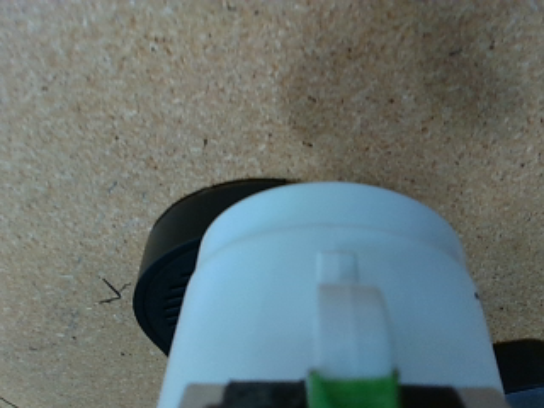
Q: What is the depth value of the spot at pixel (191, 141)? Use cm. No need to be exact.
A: 21 cm.
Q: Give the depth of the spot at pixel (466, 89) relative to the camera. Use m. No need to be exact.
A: 0.19 m.
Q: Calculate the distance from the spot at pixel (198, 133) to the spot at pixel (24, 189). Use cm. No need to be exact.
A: 8 cm.
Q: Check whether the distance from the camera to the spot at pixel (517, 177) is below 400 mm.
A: Yes.
